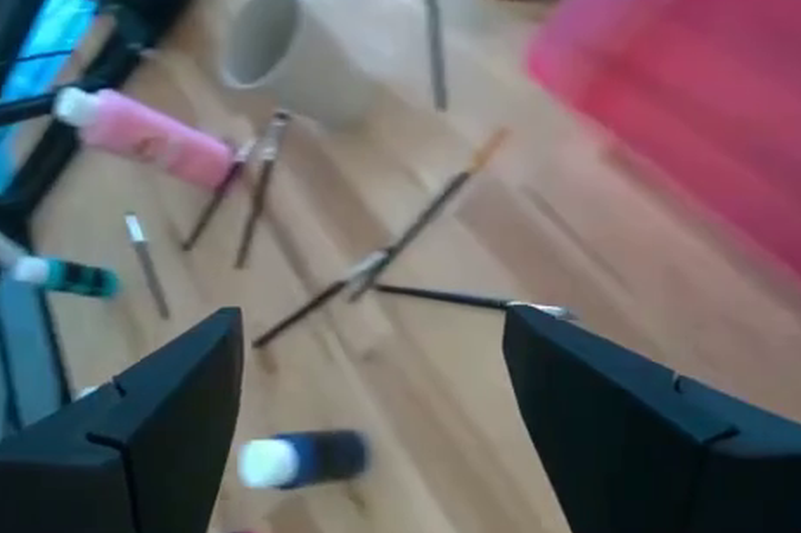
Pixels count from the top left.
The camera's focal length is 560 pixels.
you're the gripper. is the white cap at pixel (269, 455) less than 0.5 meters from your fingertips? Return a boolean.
True
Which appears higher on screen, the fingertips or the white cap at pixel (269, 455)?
The fingertips.
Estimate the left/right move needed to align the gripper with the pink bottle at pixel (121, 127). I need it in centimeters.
Left 18.5 centimeters.
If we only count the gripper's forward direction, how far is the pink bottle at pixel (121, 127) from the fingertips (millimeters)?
367 millimeters.
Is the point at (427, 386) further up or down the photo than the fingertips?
Down.
